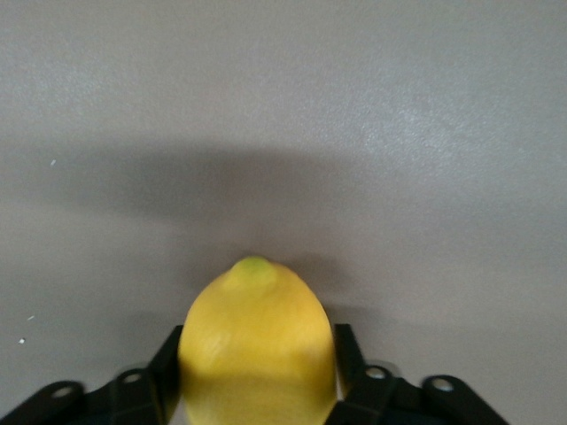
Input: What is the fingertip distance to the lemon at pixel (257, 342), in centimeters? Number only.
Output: 5.0
